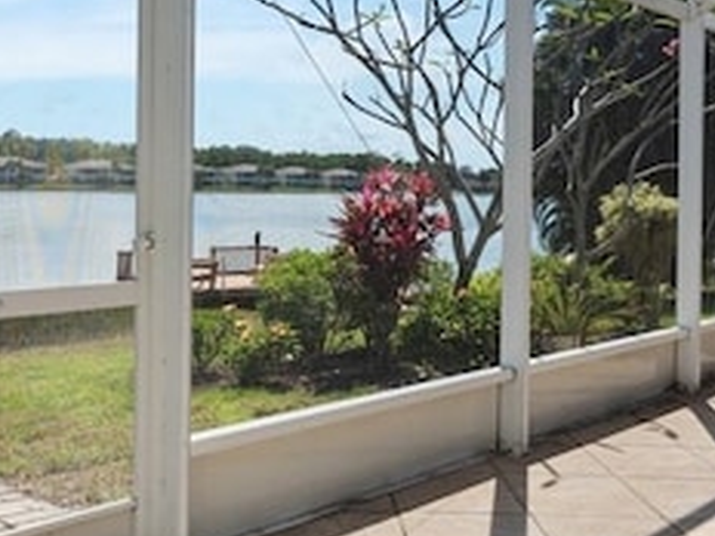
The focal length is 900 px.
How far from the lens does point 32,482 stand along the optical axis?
2881 mm

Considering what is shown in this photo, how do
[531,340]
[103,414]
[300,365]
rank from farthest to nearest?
[531,340] → [300,365] → [103,414]

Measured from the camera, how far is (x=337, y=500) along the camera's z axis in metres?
3.93

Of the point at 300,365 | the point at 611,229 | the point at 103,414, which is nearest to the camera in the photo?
the point at 103,414

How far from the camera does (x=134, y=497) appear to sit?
315cm

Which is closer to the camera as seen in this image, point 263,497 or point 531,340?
point 263,497

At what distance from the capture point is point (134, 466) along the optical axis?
3155 mm

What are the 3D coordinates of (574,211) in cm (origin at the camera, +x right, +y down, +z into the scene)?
(131, -37, 581)

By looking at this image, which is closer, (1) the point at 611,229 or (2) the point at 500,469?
(2) the point at 500,469

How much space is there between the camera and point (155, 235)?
311cm

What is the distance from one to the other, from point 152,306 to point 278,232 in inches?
35.8

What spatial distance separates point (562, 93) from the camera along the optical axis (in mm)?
5618

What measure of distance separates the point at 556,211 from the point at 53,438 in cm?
355

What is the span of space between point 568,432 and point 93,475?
304 centimetres

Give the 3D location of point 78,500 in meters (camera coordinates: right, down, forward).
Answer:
(-0.95, 0.78, 3.00)

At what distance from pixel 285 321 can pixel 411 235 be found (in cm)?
90

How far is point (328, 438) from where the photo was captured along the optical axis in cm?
387

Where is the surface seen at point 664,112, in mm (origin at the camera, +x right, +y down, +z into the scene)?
(2026, -1073, 6353)

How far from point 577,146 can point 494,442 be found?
6.77 ft

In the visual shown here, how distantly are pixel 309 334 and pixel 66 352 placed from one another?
1364 mm

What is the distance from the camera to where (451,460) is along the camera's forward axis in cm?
454

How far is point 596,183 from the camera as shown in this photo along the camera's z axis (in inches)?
236

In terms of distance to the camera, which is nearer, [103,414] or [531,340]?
[103,414]
